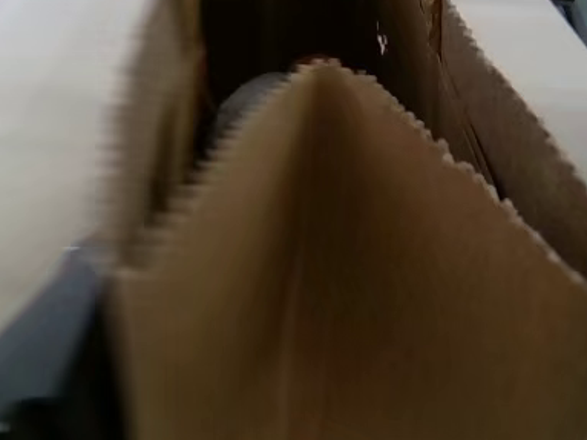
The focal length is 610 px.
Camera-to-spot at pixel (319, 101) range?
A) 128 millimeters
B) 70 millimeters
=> B)
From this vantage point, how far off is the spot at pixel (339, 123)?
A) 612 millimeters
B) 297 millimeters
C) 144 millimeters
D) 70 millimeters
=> D)
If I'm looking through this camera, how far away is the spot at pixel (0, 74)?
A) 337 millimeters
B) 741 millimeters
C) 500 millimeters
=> A)
